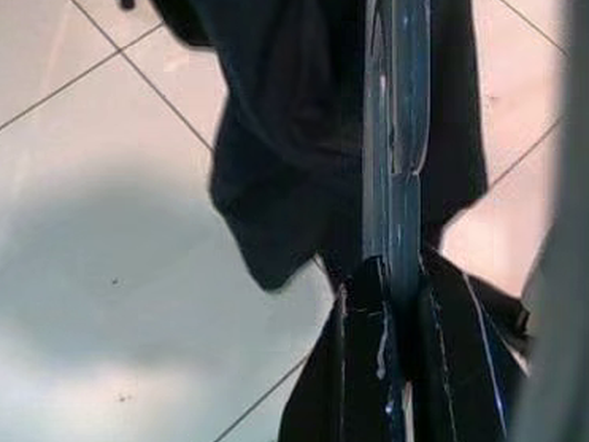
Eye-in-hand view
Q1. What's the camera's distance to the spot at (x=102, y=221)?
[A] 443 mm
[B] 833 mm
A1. B

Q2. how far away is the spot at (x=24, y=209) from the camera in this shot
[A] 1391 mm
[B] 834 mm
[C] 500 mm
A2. B

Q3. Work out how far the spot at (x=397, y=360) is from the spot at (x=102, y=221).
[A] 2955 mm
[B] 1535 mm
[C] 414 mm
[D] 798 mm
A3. D

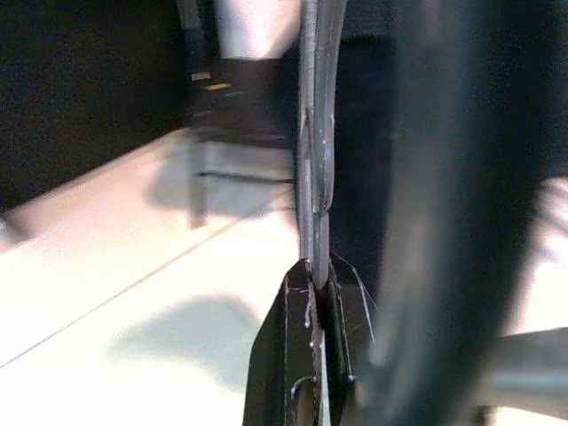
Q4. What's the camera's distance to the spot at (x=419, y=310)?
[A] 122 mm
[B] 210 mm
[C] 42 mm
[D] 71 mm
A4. D

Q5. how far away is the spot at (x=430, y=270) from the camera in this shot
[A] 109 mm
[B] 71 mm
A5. B

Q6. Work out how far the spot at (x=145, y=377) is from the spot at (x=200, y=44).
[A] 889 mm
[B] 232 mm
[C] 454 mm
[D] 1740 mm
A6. A

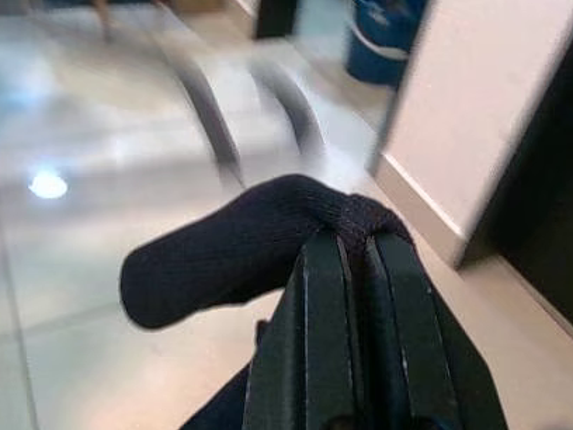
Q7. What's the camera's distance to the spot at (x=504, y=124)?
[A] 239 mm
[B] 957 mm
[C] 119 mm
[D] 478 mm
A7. B

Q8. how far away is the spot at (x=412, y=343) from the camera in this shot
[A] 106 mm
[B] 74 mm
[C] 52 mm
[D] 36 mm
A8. B

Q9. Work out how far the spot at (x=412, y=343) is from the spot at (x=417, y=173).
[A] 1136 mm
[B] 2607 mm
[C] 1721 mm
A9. A

